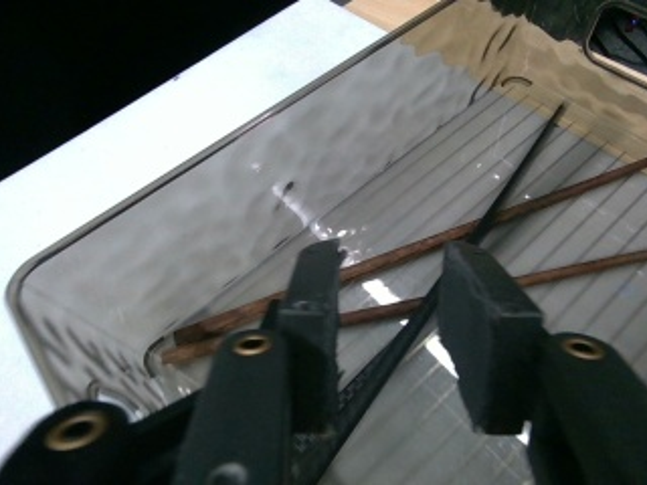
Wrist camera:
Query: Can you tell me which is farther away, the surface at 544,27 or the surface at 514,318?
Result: surface at 544,27
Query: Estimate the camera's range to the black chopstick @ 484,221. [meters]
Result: 0.204
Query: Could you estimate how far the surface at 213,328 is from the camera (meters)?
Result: 0.188
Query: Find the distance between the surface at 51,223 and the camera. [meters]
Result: 0.243
